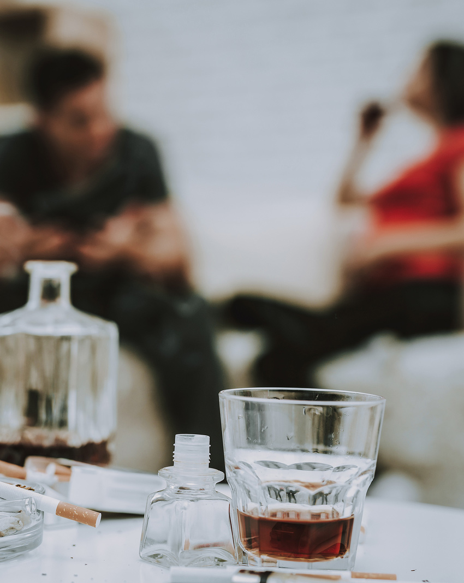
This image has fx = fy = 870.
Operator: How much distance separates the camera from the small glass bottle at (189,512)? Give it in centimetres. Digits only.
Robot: 44.4
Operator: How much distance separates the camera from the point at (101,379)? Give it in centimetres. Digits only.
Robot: 63.4
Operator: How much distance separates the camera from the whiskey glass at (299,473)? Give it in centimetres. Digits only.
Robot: 42.7
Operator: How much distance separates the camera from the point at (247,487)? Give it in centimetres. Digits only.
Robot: 44.3
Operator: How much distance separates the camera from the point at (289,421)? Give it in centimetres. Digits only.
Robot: 42.2
